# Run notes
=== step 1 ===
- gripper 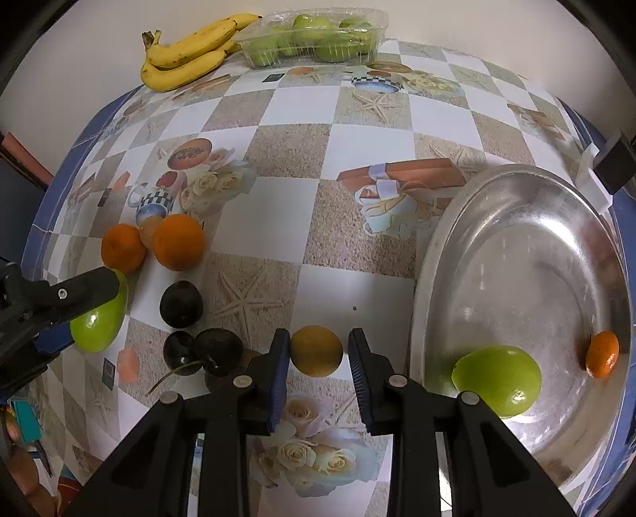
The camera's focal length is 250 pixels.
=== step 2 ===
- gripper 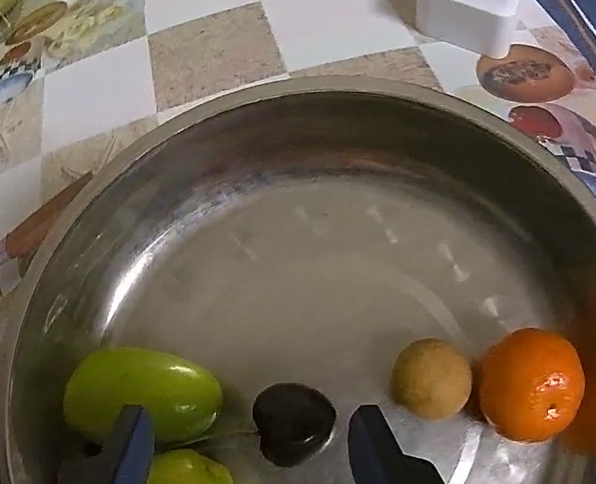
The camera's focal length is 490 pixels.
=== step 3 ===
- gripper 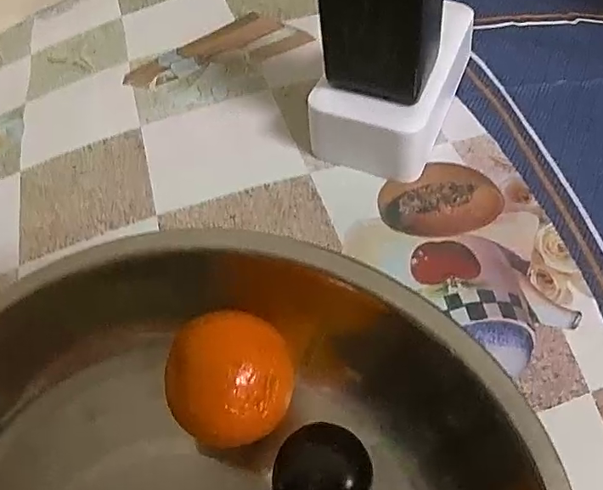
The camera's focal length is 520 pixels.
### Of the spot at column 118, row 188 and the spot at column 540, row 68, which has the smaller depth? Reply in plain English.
The nearer to the camera, of the spot at column 118, row 188 and the spot at column 540, row 68, is the spot at column 118, row 188.

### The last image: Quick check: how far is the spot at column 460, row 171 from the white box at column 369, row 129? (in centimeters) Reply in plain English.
The Euclidean distance from the spot at column 460, row 171 to the white box at column 369, row 129 measures 4.6cm.

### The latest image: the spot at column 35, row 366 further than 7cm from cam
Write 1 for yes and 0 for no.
1

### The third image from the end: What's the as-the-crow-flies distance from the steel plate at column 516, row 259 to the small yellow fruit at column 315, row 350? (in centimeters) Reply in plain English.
The 3D distance between the steel plate at column 516, row 259 and the small yellow fruit at column 315, row 350 comes to 14.3cm.

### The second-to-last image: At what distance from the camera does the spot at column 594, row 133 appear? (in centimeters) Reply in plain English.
As far as I can tell, the spot at column 594, row 133 is 18.8cm from the camera.

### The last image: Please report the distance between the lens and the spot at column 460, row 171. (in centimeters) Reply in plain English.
The camera is separated from the spot at column 460, row 171 by 21.4cm.

